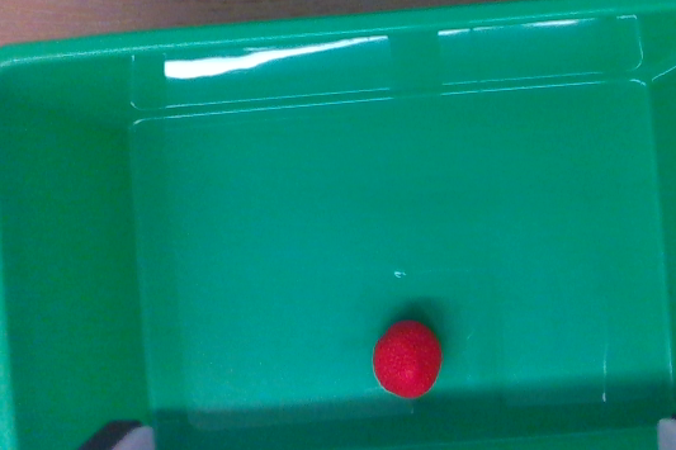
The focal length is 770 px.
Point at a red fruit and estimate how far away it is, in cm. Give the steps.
Position in the image: (407, 360)
Endpoints: (391, 392), (423, 326)
Apparent size = sqrt((423 - 391)**2 + (392 - 326)**2) = 73 px
Real size ~ 2.8 cm
Depth = focal length * real size / apparent size = 770 * 2.8 / 73 = 29.5 cm
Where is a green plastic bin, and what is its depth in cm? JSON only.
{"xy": [551, 180], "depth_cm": 31.5}
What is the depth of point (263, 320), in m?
0.320
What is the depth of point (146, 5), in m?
0.319
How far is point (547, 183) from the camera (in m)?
0.315
